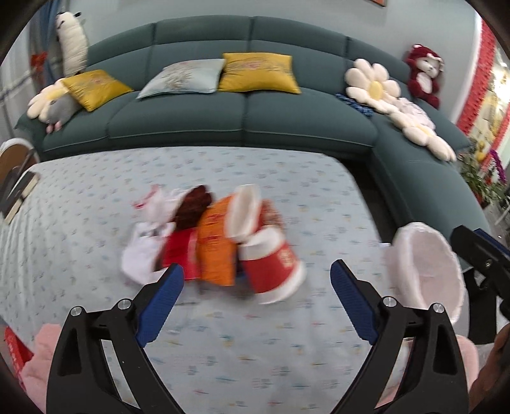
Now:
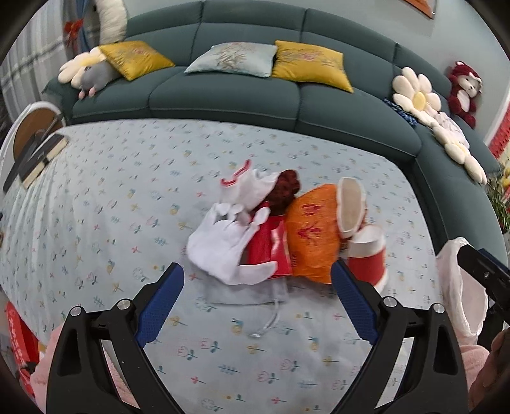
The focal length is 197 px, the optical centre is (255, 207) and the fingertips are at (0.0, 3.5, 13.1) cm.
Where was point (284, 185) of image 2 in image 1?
[190, 200]
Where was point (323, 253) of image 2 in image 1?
[220, 258]
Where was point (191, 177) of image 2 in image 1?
[129, 202]
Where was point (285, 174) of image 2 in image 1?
[193, 191]
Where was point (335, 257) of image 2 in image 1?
[229, 261]
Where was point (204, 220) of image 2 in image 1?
[131, 238]
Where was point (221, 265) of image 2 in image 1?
[140, 273]
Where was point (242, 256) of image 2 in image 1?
[153, 264]
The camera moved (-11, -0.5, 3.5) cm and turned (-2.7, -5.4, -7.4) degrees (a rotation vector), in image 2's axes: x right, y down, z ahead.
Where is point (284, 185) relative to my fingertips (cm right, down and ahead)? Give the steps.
Same point in image 1: (190, 200)
Lens distortion: small
With the camera's turn undone = (190, 200) rotated by (2.7, 5.4, 7.4) degrees = (212, 184)
Shift in x = 212 - 284 = -72 px
Pixels from centre = 212 - 255 = -43 px
Depth = (focal length × move right - pixels from centre × move ahead) / shift = (197 × (-11) - (-43) × 3.5) / (-72) = (-2167 - (-150.5)) / (-72) = -2016.5 / (-72) = 28.0 cm
Right of the camera = (x - centre x) × depth / focal length = (284 - 255) × 28.0 / 197 = 4.1 cm
Down from the camera = (y - centre y) × depth / focal length = (185 - 207) × 28.0 / 197 = -3.1 cm
Offset = (right, down, depth) - fingertips = (4.1, -3.1, 28.0) - (0.0, 3.5, 13.1) = (4.1, -6.6, 14.9) cm
Is that point where the fingertips would close? no
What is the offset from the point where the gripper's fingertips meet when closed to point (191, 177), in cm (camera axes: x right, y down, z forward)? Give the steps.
Same point in image 1: (129, 202)
Lens distortion: too large to triangulate
Depth by eye ≈ 33.1 cm
Right of the camera ≈ -11.4 cm
Down from the camera ≈ -5.3 cm
Offset = (right, down, depth) - fingertips = (-11.4, -5.3, 33.1) - (0.0, 3.5, 13.1) = (-11.4, -8.8, 20.0) cm
Is that point where the fingertips would close? no
